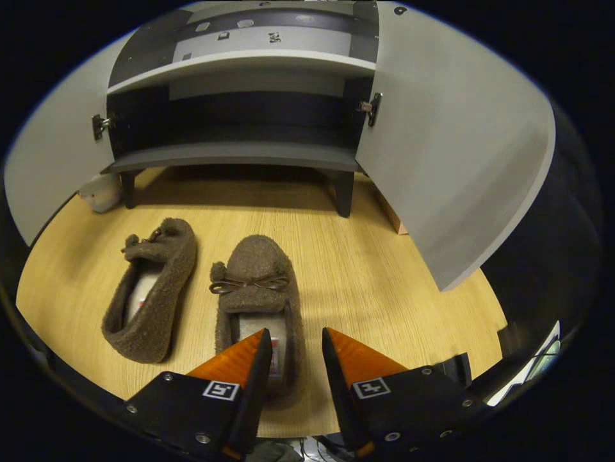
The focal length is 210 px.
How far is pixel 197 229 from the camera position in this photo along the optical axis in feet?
1.042

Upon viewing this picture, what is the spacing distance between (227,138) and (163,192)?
0.712 ft

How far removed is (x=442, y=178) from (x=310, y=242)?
242 millimetres

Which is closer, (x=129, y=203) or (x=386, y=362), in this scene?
(x=386, y=362)

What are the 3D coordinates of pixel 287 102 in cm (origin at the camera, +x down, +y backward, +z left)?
(-38.9, -44.4, 4.4)

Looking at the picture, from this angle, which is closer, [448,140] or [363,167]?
[448,140]

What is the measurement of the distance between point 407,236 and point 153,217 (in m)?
0.528

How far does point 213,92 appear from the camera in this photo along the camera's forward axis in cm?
38.8

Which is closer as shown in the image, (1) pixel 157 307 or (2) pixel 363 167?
(1) pixel 157 307

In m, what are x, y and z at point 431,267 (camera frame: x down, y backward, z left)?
(0.034, -0.147, -0.105)

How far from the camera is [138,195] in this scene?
0.363 metres

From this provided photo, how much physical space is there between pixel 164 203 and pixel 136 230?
9.8 centimetres

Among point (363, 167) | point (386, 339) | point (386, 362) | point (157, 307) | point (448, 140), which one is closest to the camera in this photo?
point (386, 362)

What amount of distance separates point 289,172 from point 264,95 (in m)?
0.261

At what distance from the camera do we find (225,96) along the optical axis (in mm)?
405

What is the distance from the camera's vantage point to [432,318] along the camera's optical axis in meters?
0.256

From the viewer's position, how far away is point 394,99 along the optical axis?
172 mm

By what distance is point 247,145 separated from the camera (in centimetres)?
30.1

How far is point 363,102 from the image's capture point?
0.229 metres

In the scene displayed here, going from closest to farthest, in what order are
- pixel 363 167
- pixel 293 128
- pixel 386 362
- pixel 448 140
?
pixel 386 362 < pixel 448 140 < pixel 363 167 < pixel 293 128

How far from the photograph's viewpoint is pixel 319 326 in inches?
9.11

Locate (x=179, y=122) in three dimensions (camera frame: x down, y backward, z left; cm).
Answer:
(-35.8, -42.0, 35.7)
